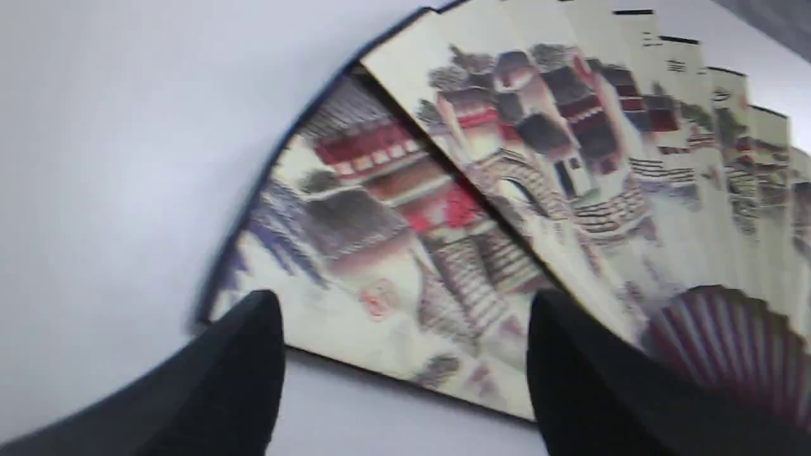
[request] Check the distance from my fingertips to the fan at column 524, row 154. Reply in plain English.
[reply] 7.8 in, roughly.
